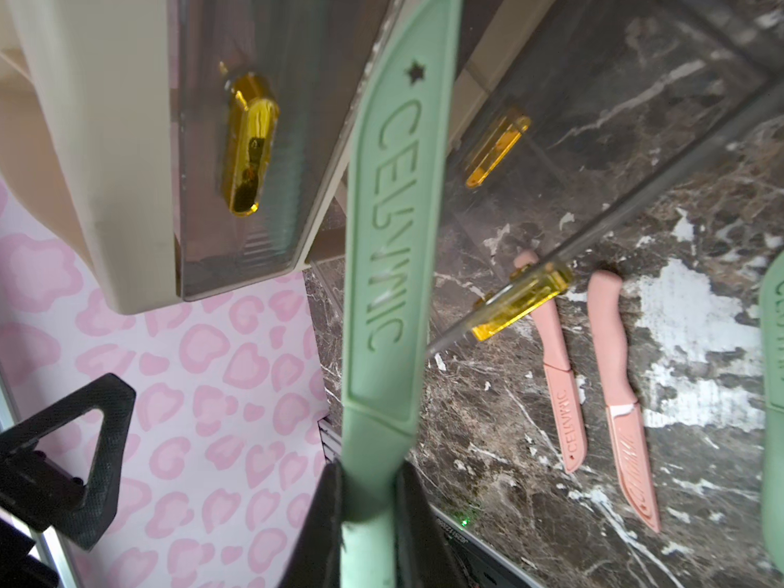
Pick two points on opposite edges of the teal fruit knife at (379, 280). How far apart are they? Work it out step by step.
True size ≈ 1.7 cm
Edge pixels: (346, 277), (433, 286)
Apparent size = √((433 − 346)² + (286 − 277)²) = 87 px
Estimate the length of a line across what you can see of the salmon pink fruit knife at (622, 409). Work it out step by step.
True size ≈ 16.4 cm
Edge pixels: (601, 271), (639, 515)
Apparent size = √((639 − 601)² + (515 − 271)²) = 247 px
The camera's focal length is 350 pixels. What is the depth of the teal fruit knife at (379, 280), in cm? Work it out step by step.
Depth = focal length × true size ÷ apparent size = 350 × 1.7 ÷ 87 = 6.8 cm
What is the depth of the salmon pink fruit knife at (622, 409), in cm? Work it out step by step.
Depth = focal length × true size ÷ apparent size = 350 × 16.4 ÷ 247 = 23.2 cm
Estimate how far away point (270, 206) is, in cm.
16.4
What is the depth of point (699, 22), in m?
0.171
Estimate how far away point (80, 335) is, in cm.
45.3
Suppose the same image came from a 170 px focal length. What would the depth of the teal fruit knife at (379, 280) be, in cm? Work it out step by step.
Depth = focal length × true size ÷ apparent size = 170 × 1.7 ÷ 87 = 3.3 cm
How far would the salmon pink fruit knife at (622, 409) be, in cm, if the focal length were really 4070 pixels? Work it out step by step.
Depth = focal length × true size ÷ apparent size = 4070 × 16.4 ÷ 247 = 270.2 cm
